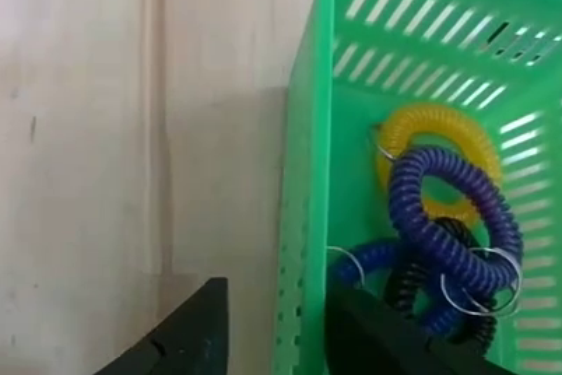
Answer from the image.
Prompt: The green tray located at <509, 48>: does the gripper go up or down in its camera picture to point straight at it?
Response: up

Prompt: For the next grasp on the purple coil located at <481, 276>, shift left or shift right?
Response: right

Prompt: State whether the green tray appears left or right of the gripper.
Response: right

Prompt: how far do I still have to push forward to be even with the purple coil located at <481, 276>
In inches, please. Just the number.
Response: 1.2

